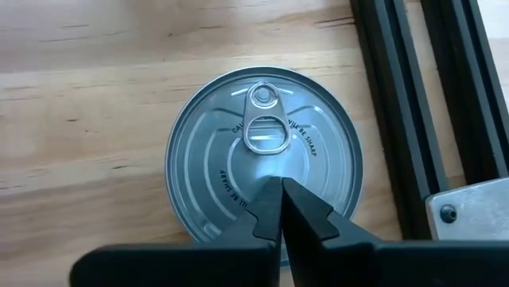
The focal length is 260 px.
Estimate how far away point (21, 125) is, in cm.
12.5
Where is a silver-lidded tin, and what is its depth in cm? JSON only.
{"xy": [264, 126], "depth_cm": 11.8}
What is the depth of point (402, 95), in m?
0.15
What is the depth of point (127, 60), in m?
0.14
